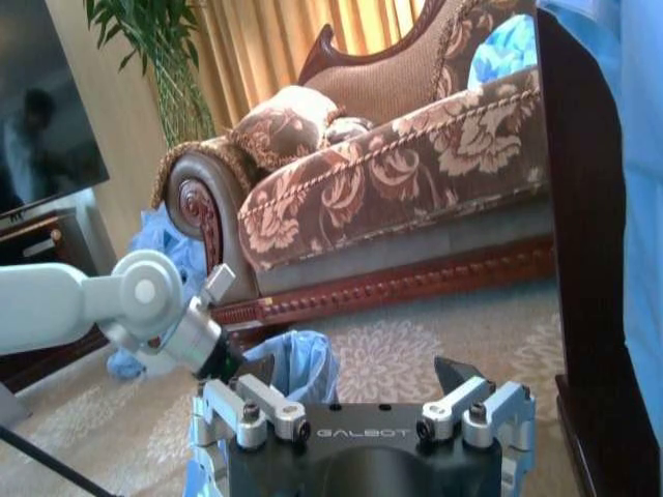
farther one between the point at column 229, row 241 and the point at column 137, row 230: the point at column 137, row 230
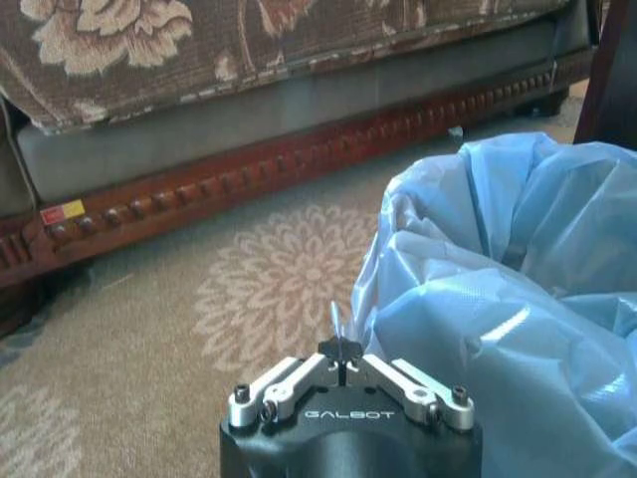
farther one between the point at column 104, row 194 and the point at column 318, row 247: the point at column 318, row 247
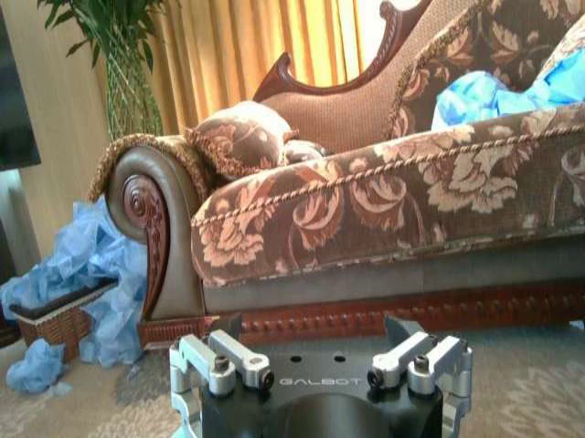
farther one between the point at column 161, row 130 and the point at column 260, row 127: the point at column 161, row 130
